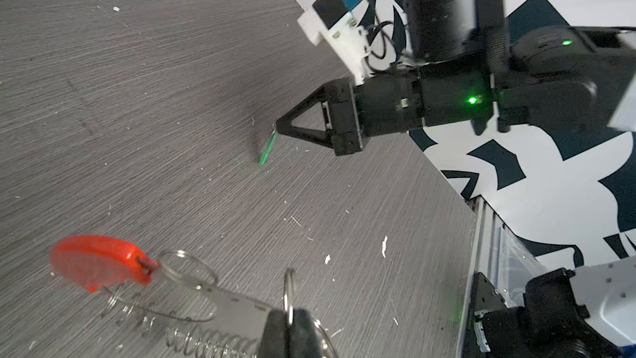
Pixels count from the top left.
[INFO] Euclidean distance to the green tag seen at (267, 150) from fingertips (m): 0.320
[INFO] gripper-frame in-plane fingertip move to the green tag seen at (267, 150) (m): left by 0.020, down by 0.093
